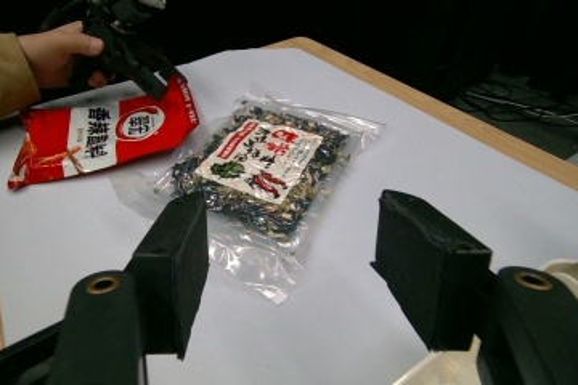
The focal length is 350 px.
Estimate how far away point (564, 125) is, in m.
1.570
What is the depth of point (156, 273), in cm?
6.8
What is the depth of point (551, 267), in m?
0.231
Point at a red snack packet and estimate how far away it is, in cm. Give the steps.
Location: (82, 140)
Opposite edges: (21, 150), (195, 109)
Span in the image = sqrt((195 - 21)^2 + (150 - 109)^2) = 179 px
Actual span ≈ 20.4 cm
Distance from the camera = focal length * actual span / span in the image = 350 * 20.4 / 179 = 39.9 cm
